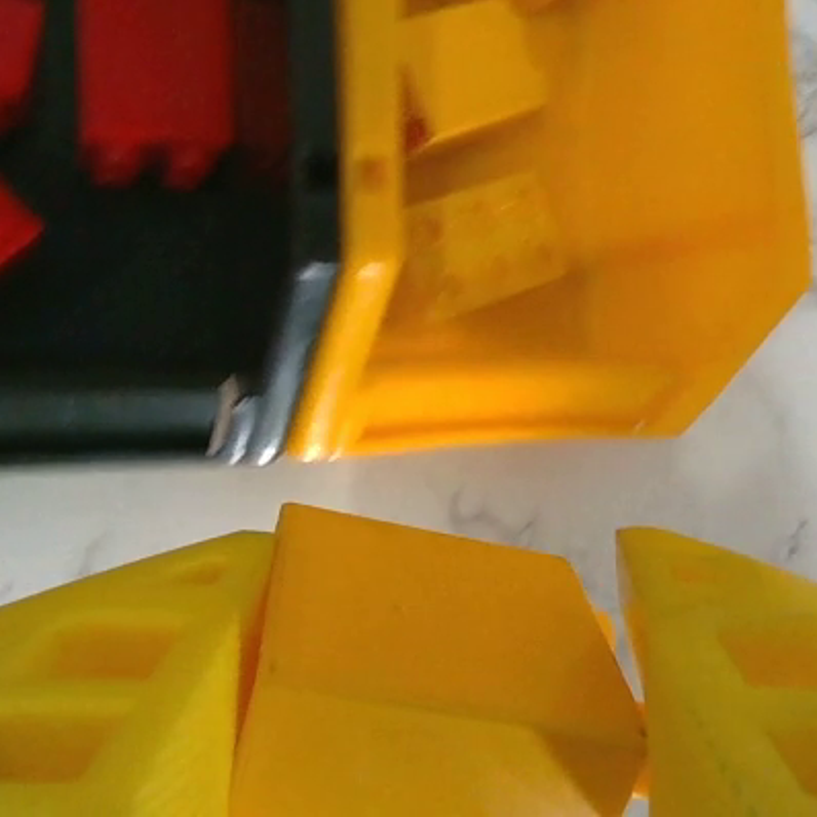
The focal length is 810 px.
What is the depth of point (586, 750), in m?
0.06
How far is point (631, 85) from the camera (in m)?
0.24
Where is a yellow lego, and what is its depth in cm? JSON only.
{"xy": [442, 678], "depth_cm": 7.3}
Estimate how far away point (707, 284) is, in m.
0.22
